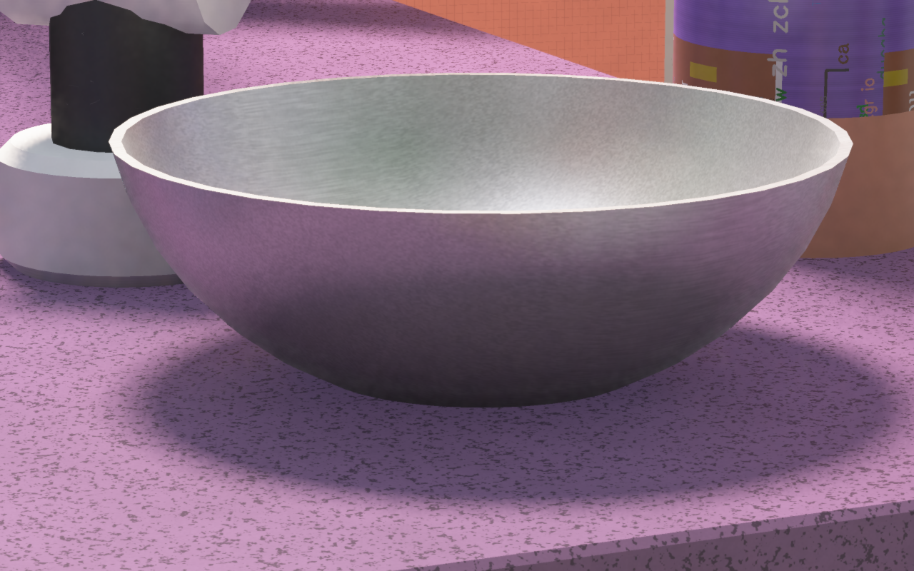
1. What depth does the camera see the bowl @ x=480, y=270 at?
About 840 millimetres.
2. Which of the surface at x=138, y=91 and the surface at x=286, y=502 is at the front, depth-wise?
The surface at x=286, y=502.
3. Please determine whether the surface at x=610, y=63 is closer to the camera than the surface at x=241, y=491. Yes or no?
No.
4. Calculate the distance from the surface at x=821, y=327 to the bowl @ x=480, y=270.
About 161 millimetres.
